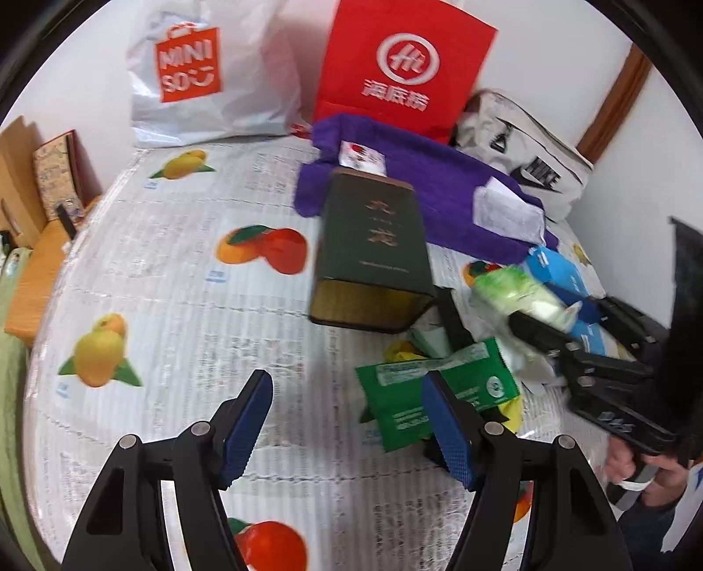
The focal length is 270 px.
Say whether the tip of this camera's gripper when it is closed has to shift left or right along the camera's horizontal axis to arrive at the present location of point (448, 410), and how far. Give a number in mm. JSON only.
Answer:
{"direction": "right", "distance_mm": 36}

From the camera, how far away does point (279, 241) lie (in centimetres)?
23.3

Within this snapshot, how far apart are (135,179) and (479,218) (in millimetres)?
447

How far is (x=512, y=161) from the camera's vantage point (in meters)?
0.367

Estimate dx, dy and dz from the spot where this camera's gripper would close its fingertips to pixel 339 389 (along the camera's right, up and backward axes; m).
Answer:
(-0.005, -0.024, -0.052)

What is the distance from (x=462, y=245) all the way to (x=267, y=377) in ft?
0.832

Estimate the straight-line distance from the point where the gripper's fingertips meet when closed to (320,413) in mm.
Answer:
58

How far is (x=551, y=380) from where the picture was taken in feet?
0.605

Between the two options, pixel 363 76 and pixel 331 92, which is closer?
pixel 363 76

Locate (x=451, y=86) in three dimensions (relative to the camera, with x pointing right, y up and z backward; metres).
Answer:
(0.156, 0.326, -0.280)

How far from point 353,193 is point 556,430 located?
0.309 m

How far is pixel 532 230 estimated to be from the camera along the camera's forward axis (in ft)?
0.949

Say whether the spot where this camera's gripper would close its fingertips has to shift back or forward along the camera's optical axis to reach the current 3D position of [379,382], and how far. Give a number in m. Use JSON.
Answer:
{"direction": "forward", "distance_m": 0.028}

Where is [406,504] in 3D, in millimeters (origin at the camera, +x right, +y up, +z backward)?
(41, -139, -148)

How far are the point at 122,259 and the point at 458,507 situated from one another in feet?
1.170

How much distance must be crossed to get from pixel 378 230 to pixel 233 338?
12.8 centimetres

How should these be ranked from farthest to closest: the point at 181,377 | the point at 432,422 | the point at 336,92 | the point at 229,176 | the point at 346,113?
the point at 346,113, the point at 336,92, the point at 229,176, the point at 181,377, the point at 432,422

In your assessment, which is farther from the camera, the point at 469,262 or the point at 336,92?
the point at 336,92

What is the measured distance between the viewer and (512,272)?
0.179 m

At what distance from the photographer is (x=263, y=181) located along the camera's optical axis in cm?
27.0

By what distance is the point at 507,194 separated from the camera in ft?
1.051

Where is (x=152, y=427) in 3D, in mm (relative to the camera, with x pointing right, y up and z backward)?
(-131, -82, -133)

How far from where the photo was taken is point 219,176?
0.849ft

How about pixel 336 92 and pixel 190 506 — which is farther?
pixel 336 92

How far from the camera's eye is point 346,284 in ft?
0.517

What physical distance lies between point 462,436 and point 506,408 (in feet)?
0.447

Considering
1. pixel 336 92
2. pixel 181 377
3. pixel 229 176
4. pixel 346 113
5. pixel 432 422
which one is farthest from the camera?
pixel 346 113
